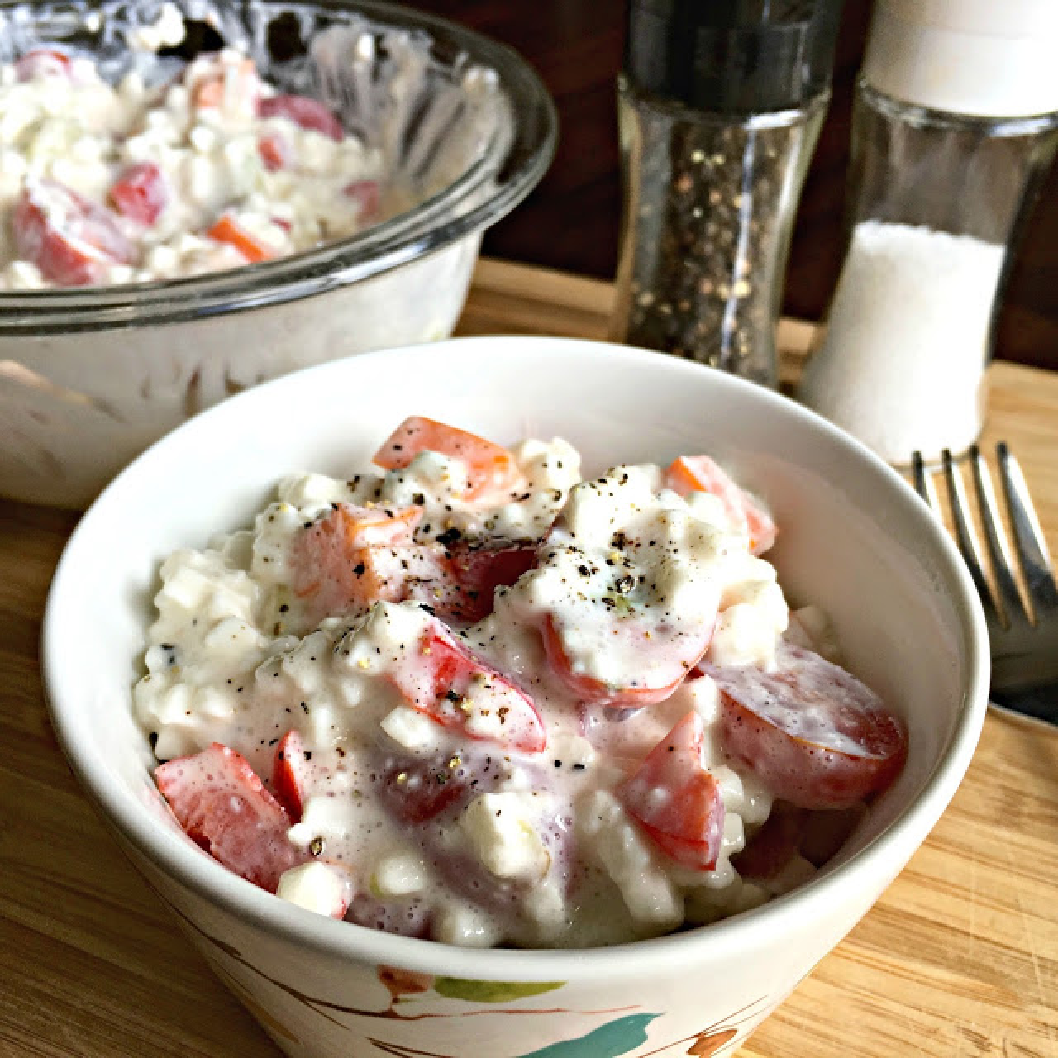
Input: Which is more close to camera, the bowl rim @ (x=595, y=957) or the fork tine @ (x=996, y=539)?
Output: the bowl rim
Input: Could you tell me how long the bowl rim @ (x=595, y=957) is in the real world?
Output: 111 mm
Input: Can you tell whether the diced tomato piece @ (x=809, y=729) is broader than 10 mm? Yes or no?
Output: yes
Input: The diced tomato piece @ (x=809, y=729) — how long is it?
Output: 32 mm
Input: The fork tine @ (x=996, y=539) width?
Output: 4 mm
Input: How far back from the lens is the diced tomato piece @ (x=809, y=729)?
Output: 266 mm
